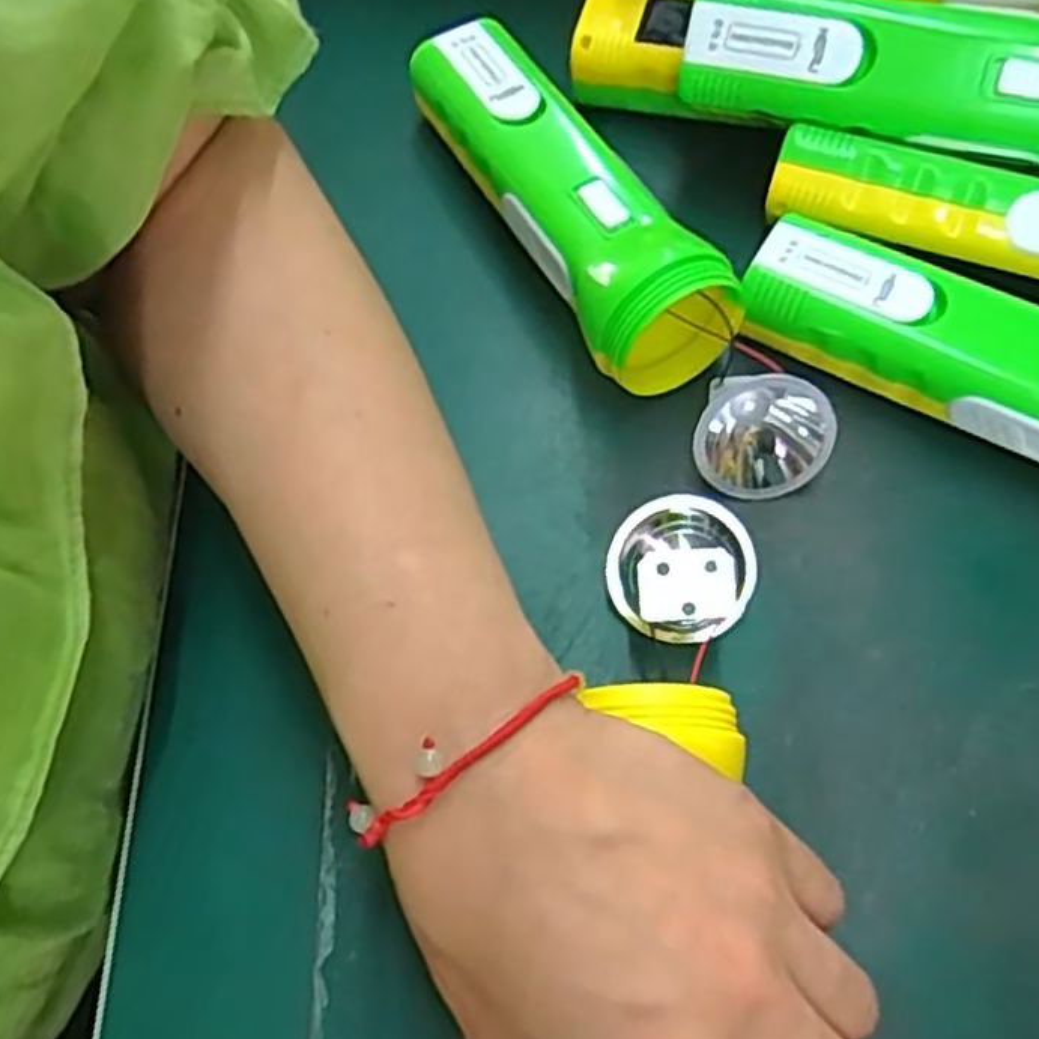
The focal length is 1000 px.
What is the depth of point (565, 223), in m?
0.34
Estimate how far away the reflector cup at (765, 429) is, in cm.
33.2
